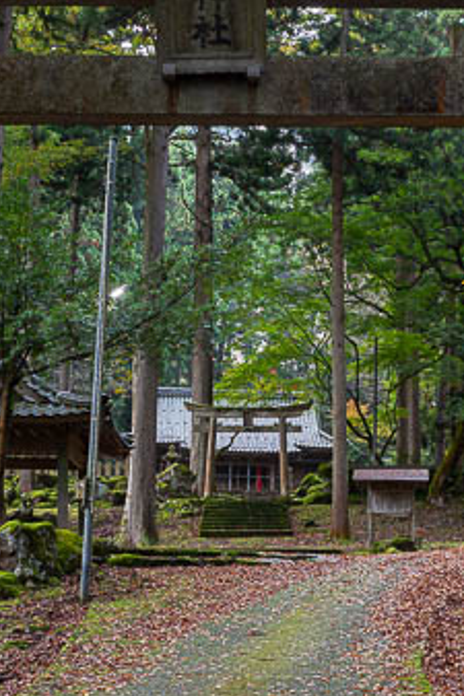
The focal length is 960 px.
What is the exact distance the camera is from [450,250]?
26.0m

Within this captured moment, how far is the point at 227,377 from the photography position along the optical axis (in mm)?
29365

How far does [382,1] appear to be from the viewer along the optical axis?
629 cm

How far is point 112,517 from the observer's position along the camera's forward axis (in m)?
24.6

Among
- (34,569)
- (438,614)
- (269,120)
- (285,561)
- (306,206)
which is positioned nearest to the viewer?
(269,120)

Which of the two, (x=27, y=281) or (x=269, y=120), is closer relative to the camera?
(x=269, y=120)

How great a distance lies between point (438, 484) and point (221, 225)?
10.7 m

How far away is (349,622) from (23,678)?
4.32 meters

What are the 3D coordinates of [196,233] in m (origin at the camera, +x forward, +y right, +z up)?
(23.03, -0.81, 2.56)

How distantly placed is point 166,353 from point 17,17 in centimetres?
1010

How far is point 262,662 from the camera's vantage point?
913cm

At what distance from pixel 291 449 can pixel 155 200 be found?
15955 mm

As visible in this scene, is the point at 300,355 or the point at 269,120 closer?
the point at 269,120

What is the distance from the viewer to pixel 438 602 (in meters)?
12.1

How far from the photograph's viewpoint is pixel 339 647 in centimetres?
979

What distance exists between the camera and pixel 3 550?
45.6 ft

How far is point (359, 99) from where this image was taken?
5923 millimetres

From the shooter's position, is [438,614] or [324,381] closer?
[438,614]

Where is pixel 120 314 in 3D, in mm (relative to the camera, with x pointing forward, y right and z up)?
(16775, -1913, 527)

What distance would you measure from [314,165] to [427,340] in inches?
257

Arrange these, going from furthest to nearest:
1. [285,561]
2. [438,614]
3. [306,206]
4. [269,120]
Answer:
[306,206] > [285,561] > [438,614] > [269,120]

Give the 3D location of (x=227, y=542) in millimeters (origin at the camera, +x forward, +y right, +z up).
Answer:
(21721, -97, -4519)

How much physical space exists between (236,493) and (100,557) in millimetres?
17311
